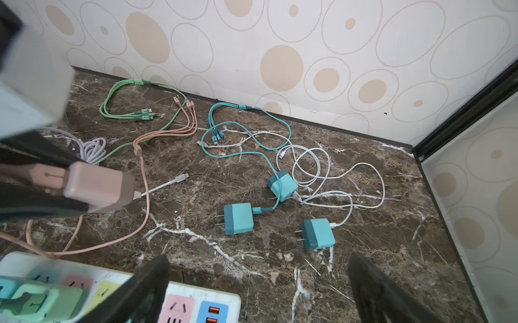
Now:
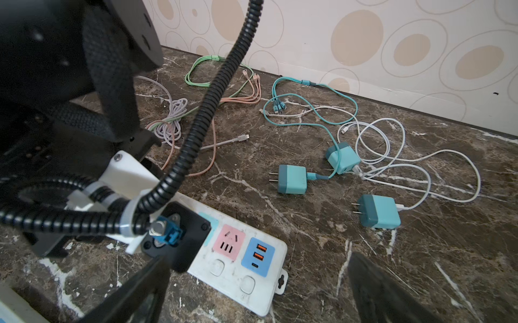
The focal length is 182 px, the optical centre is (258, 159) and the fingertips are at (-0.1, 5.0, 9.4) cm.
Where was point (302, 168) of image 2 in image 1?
[247, 204]
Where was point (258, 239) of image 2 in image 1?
[209, 301]
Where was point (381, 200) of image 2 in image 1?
[318, 224]
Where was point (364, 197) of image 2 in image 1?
[304, 223]
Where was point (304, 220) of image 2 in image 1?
[255, 258]
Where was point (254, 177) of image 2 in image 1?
[198, 222]
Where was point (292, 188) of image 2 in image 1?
[239, 229]
